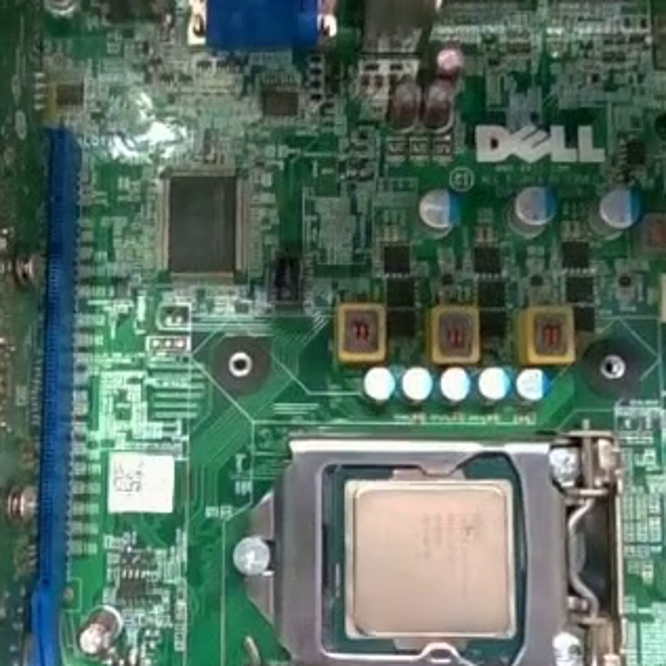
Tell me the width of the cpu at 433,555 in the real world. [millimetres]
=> 32 millimetres.
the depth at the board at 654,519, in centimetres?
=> 16 centimetres.
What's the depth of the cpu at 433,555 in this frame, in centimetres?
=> 16 centimetres.
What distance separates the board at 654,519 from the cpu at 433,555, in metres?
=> 0.05 metres.
